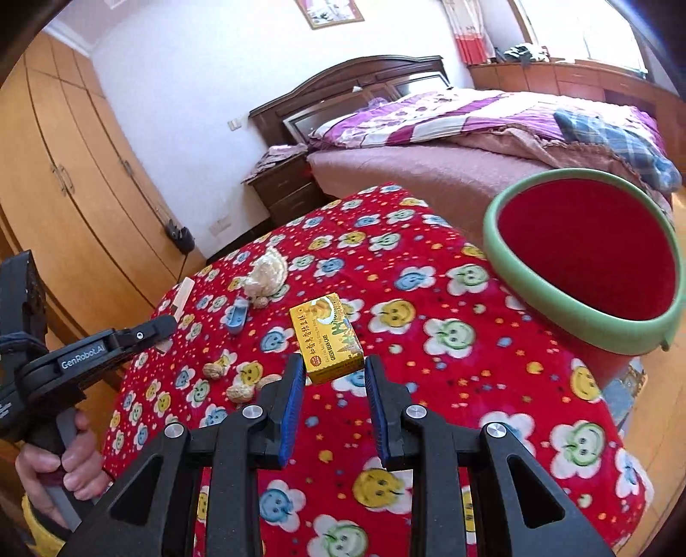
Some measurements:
Query: Please report the distance between the lens and the yellow box @ [328, 339]. Measure in m. Format: JSON
Result: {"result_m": 0.121}
Query: What's the camera depth reading for point [322, 190]? Measure in m. Format: JSON
Result: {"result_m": 1.782}
Query: Point [325, 72] vs point [315, 489]: is the first one nearer the camera? Format: JSON
Result: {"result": false}
Query: How far is point [386, 455] from where the picture was taken? Measure in m. Format: JSON
Result: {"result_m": 0.064}
Query: How far from the camera would you say point [542, 324] is? Measure in m. Format: JSON
Result: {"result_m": 0.143}
